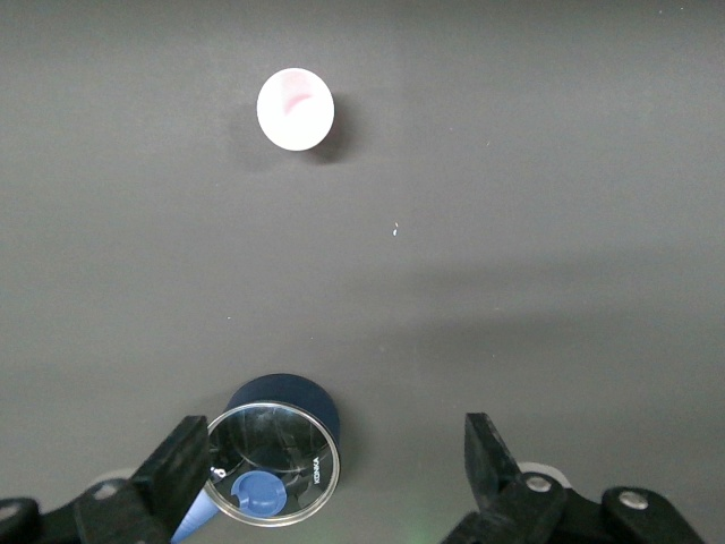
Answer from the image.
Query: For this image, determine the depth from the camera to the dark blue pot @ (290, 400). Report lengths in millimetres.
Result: Somewhere near 535 millimetres.
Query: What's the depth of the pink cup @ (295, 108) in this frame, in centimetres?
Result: The depth is 46.4 centimetres.
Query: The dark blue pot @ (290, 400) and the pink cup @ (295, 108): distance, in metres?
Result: It's about 0.338 metres.
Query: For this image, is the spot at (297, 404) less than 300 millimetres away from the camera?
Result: No.
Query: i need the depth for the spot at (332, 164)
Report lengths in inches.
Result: Estimated at 20.5 inches.
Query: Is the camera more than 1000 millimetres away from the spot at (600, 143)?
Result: No.
